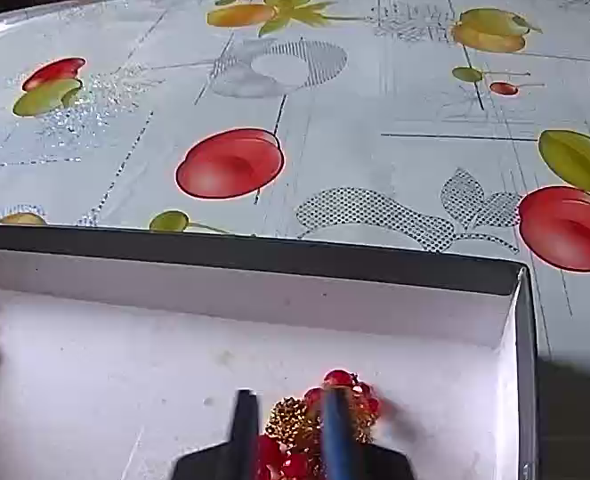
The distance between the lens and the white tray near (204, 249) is 0.180 meters.
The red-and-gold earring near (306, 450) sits 0.147 meters from the camera.
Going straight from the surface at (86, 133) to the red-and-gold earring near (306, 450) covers 0.248 meters.
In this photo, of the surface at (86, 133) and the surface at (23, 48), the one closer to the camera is the surface at (86, 133).
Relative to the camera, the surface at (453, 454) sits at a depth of 0.153 meters.
